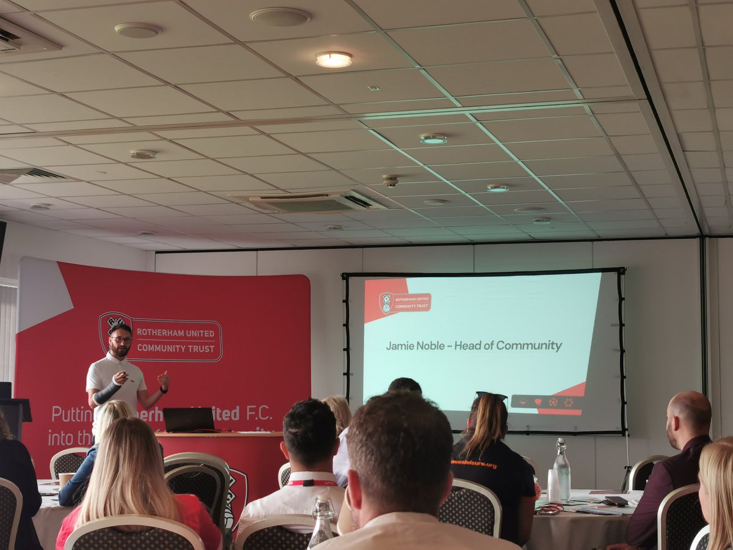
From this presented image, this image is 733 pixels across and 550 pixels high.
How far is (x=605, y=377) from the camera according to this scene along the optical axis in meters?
10.0

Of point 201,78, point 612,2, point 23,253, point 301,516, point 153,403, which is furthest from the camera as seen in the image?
point 23,253

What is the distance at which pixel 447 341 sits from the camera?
10648mm

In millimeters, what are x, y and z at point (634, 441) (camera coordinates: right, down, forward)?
(3218, 1996, 10070)

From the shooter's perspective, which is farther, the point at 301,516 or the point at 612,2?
the point at 612,2

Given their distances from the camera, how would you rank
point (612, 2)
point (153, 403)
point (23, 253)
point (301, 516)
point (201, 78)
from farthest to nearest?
point (23, 253) > point (153, 403) > point (201, 78) > point (612, 2) > point (301, 516)

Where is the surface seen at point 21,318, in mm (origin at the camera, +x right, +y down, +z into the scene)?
(-3749, 475, 9133)

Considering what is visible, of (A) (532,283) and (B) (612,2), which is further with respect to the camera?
(A) (532,283)

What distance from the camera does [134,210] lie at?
28.1ft

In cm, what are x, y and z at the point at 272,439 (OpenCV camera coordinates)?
(-90, 157, 806)

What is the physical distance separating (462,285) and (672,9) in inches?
283

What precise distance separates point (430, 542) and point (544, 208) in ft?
23.7

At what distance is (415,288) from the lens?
35.6 feet

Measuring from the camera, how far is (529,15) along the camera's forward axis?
3.61 metres

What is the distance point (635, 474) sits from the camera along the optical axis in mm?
6160

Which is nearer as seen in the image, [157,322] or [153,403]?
[153,403]

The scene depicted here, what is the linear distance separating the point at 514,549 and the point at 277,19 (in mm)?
2761

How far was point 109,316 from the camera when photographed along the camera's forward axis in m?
10.1

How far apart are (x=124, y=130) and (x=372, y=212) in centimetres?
355

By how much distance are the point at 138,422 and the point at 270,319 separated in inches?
302

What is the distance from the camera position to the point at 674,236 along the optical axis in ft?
33.2

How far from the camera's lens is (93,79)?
4496mm

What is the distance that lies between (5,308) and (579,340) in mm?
6646
